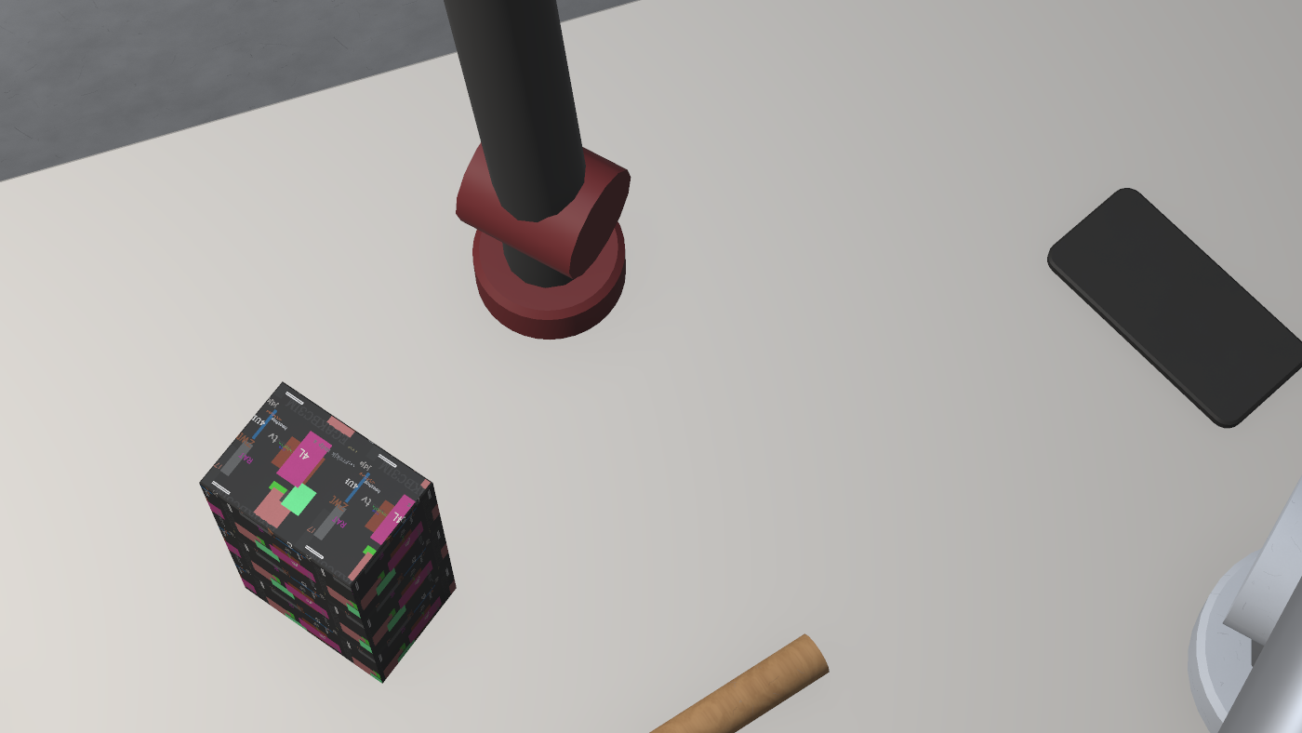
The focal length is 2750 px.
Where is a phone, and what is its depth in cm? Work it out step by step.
Location: (1176, 307)
Opposite edges: (1084, 218), (1271, 394)
Span in pixels = sqrt((1271 - 1084)^2 + (394 - 218)^2) = 257 px
Actual span ≈ 14.7 cm
Distance = focal length * actual span / span in pixels = 2750 * 14.7 / 257 = 157.3 cm
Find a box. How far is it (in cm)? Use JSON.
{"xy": [332, 531], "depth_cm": 135.2}
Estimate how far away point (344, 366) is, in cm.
156.4
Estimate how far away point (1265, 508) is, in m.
1.526
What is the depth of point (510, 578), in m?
1.513
